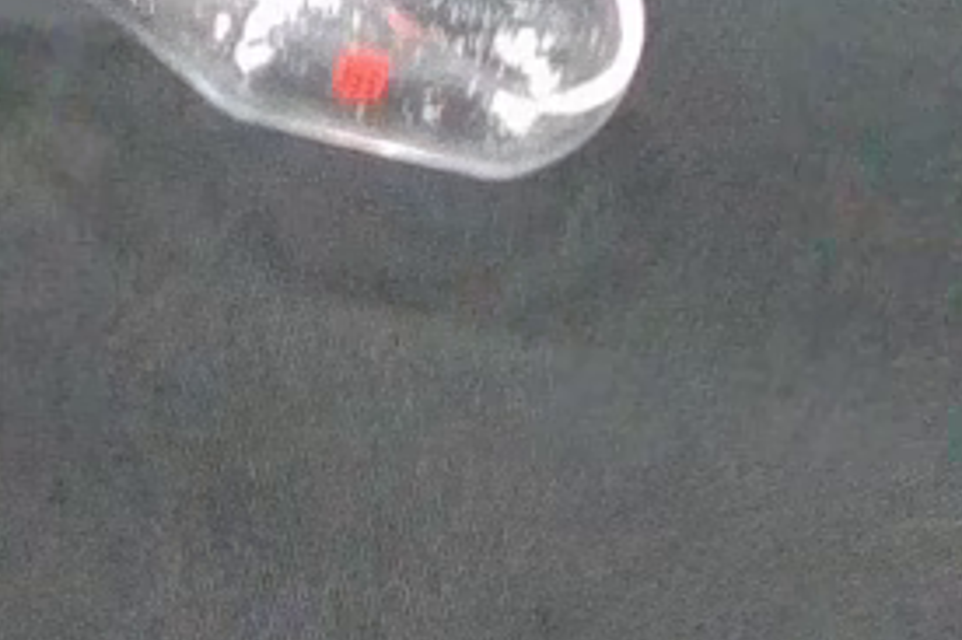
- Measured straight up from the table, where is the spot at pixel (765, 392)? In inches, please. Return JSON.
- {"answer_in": 0.0}
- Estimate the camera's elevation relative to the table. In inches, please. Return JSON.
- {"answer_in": 8.4}
